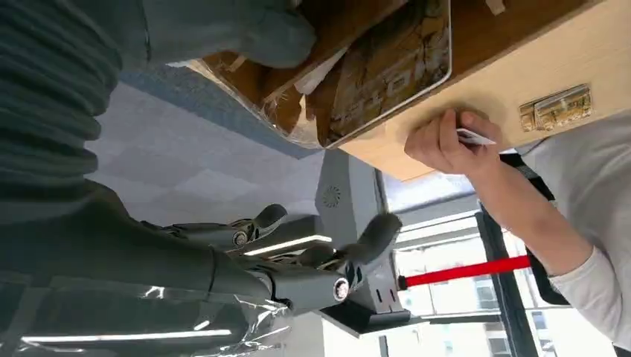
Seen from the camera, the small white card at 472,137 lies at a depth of 14.6 inches.
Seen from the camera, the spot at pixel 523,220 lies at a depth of 18.8 inches.
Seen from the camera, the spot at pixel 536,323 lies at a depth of 105.8 inches.
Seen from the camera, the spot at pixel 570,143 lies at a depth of 25.5 inches.
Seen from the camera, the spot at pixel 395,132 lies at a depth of 17.0 inches.
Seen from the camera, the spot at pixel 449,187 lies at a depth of 109.7 inches.
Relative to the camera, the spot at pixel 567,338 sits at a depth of 100.2 inches.
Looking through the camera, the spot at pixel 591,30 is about 11.4 inches away.
